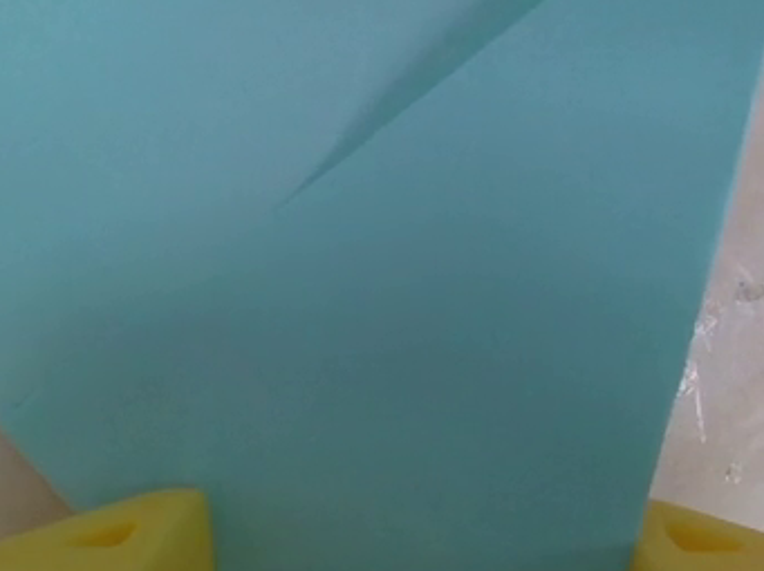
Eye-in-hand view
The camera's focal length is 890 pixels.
For this frame, decide whether the end effector is aligned with the paper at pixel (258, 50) to within 2.1 cm. no
How far forward along the gripper's pointing direction does the paper sit relative to the gripper's fingertips? Reply in plain English. Moving straight along its axis, the tool tip reaches the level of the paper after 2.0 cm.
